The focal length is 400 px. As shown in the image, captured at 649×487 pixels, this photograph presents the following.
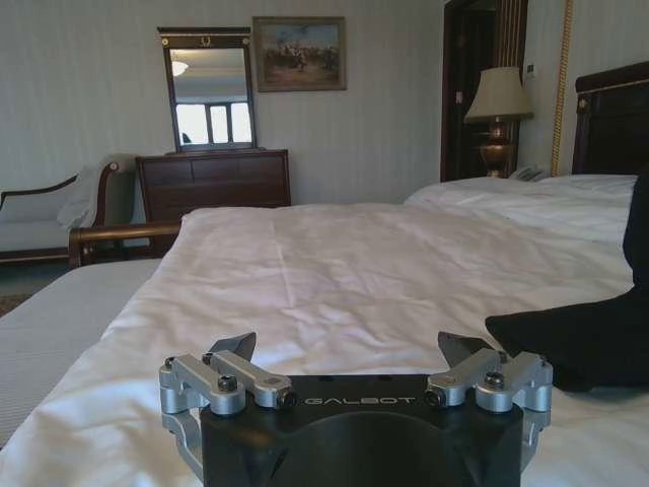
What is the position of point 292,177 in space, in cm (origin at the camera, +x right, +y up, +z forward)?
(-31.8, 67.2, 373.9)

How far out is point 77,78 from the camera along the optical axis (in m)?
3.201

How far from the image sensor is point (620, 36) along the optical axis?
201.1 centimetres

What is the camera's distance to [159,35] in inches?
127.53

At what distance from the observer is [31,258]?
272.4cm

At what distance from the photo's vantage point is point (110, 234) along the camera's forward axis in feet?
5.545

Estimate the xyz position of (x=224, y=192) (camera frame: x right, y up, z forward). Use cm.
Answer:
(-81.0, 45.1, 317.8)

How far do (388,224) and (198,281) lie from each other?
2.214 ft

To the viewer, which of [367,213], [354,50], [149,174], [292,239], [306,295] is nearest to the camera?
[306,295]

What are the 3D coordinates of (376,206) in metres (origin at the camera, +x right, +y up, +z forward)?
(0.218, 0.186, 1.747)

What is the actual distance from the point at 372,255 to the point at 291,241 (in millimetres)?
247

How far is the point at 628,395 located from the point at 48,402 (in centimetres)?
61.1

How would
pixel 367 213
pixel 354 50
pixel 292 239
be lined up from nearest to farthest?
pixel 292 239, pixel 367 213, pixel 354 50

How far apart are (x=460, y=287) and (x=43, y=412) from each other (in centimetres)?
64.3

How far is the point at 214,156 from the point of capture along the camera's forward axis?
310.7cm

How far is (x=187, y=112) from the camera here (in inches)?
134.02

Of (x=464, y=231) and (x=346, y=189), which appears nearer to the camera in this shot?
(x=464, y=231)

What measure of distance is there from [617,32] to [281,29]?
2.462 metres

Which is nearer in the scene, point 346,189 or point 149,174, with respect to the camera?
point 149,174

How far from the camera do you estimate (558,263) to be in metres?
0.843

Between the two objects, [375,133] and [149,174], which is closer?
[149,174]

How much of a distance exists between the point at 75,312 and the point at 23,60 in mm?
3072

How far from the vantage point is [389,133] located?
151.03 inches
